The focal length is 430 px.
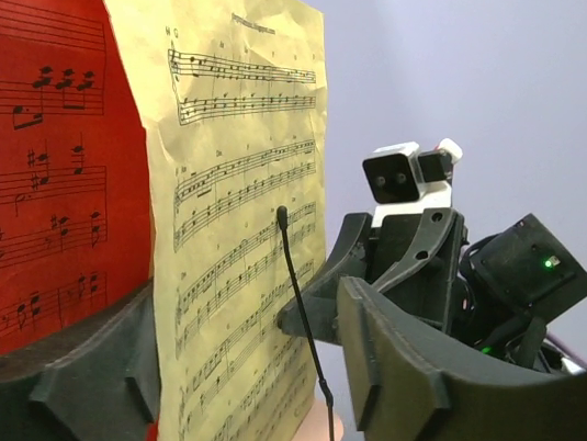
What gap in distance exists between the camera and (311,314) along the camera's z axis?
0.862 feet

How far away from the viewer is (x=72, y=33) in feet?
0.334

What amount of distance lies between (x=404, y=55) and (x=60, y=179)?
62.9 centimetres

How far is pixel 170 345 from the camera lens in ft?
0.446

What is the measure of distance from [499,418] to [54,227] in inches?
4.13

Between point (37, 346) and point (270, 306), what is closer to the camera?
point (37, 346)

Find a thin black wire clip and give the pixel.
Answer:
[298,304]

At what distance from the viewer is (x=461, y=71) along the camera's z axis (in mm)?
627

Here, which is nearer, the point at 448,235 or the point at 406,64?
the point at 448,235

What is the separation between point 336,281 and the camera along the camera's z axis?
28.4 cm

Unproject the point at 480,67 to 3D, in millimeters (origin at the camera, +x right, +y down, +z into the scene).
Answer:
(262, -215, 619)

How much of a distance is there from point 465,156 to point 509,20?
0.615 feet

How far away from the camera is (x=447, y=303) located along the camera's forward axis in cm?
25.8

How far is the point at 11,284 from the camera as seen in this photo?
0.325ft

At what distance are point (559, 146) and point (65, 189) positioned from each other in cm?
66.1

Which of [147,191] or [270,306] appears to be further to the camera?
[270,306]

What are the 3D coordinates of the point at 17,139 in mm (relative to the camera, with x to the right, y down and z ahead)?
(-63, -18, 95)

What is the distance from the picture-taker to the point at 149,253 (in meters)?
0.136
